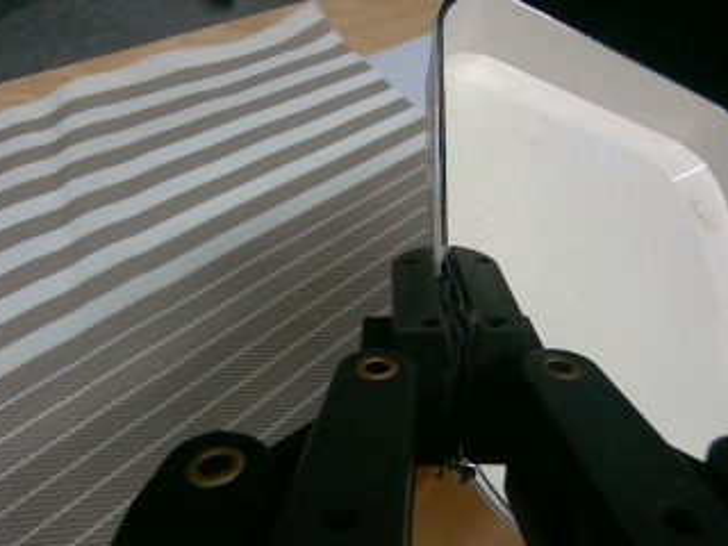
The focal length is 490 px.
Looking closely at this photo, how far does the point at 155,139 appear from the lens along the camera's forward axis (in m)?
0.290

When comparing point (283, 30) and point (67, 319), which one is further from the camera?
point (283, 30)

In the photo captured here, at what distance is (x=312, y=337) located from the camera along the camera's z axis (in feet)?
0.819

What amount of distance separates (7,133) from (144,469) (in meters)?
0.201

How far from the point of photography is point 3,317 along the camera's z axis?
0.733 feet

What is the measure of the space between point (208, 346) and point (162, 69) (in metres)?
0.194

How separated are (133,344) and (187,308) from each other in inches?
1.13

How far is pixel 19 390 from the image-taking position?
211mm

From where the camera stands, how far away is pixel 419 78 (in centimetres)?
37.6

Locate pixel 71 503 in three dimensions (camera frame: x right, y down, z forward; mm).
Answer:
(-112, 89, 195)

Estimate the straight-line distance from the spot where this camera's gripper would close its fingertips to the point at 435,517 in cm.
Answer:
14.8

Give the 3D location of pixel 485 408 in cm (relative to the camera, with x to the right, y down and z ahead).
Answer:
(1.9, 2.1, 7.7)

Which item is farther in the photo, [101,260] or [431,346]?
[101,260]

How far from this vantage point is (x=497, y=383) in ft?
0.250

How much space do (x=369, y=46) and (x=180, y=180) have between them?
19.7cm

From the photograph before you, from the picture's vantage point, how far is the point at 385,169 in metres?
0.319

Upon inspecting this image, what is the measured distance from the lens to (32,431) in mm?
204

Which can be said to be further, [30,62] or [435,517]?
[30,62]

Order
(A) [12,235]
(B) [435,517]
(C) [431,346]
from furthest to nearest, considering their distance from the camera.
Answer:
(A) [12,235] > (B) [435,517] > (C) [431,346]

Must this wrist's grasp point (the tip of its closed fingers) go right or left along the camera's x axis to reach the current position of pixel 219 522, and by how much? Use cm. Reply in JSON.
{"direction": "left", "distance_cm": 3.2}

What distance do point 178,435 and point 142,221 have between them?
4.45 inches

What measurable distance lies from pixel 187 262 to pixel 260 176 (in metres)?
0.070

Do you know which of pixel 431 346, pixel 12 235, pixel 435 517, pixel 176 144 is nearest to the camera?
pixel 431 346

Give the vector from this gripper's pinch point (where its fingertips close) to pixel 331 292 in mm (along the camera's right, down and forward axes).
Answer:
(-34, 4, 153)

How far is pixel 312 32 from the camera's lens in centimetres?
37.1

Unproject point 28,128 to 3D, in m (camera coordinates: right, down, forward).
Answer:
(-0.185, -0.080, 0.280)

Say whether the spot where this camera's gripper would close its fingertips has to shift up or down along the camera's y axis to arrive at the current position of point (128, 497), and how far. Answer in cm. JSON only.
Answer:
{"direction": "down", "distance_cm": 8.2}
